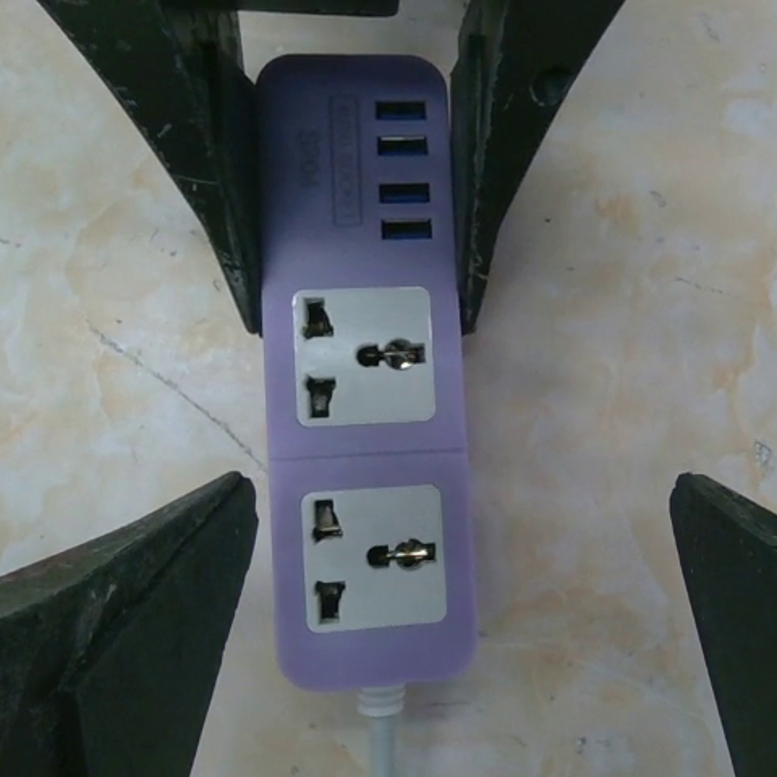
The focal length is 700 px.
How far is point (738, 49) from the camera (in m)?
0.229
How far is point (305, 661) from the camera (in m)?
0.165
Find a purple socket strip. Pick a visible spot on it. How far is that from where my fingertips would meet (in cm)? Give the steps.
Where the fingertips would meet: pixel (467, 490), depth ≈ 14.9 cm
Purple socket strip: pixel (355, 109), depth ≈ 17.5 cm
Ahead = object depth - fingertip depth = 17.5 - 14.9 = 2.6 cm
Right of the fingertips ≈ -2.9 cm
Down from the fingertips ≈ -9.2 cm
Straight-line distance = sqrt(ahead^2 + right^2 + down^2) = sqrt(2.6^2 + (-2.9)^2 + (-9.2)^2) = 10.0 cm
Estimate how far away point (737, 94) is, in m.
0.228
